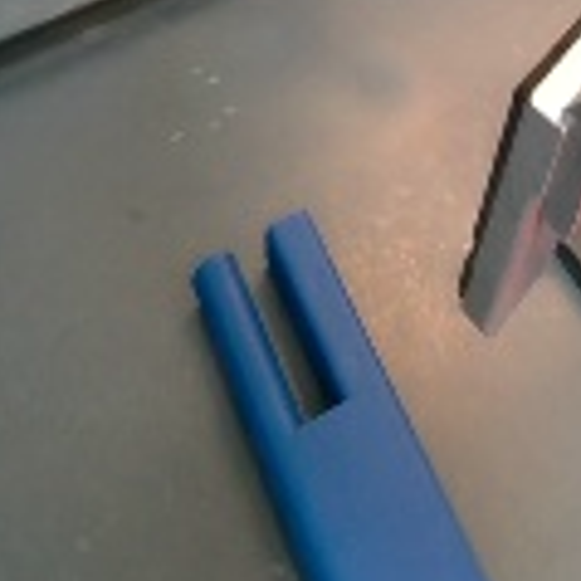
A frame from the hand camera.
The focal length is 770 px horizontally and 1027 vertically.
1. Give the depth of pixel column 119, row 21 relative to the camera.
293 mm
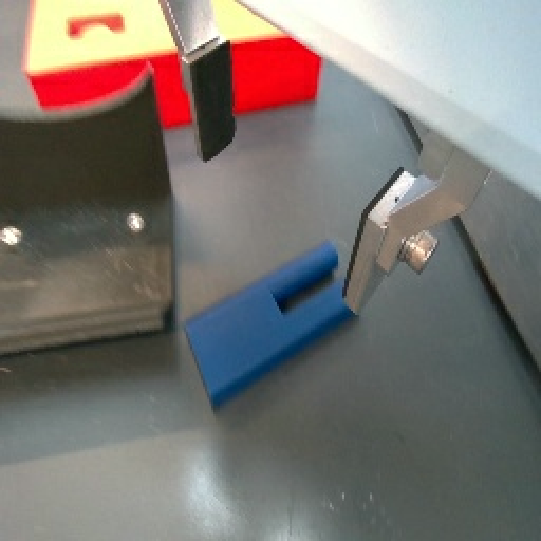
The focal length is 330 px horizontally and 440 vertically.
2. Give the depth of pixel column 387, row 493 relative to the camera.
159 mm
